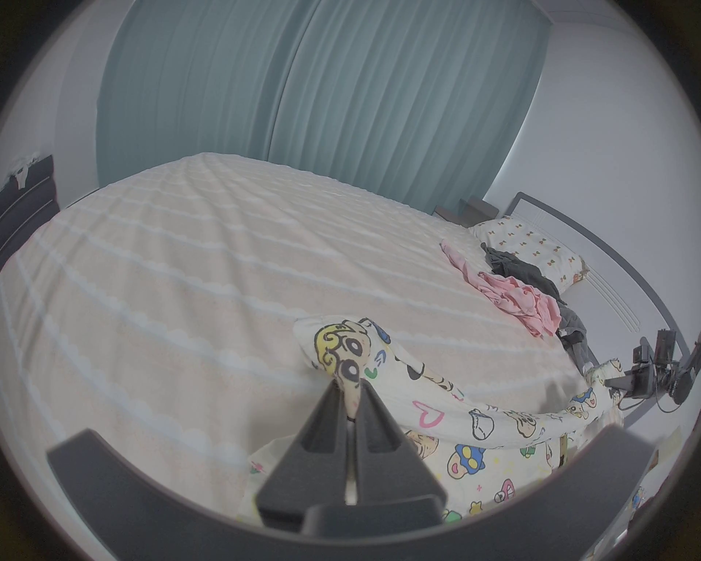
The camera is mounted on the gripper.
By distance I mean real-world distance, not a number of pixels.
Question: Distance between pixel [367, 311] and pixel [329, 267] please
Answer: Roughly 10.0 cm in a straight line.

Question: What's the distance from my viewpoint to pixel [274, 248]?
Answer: Somewhere near 30.6 cm.

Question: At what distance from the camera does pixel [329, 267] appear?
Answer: Its depth is about 31.3 cm.

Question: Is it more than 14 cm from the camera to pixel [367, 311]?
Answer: yes

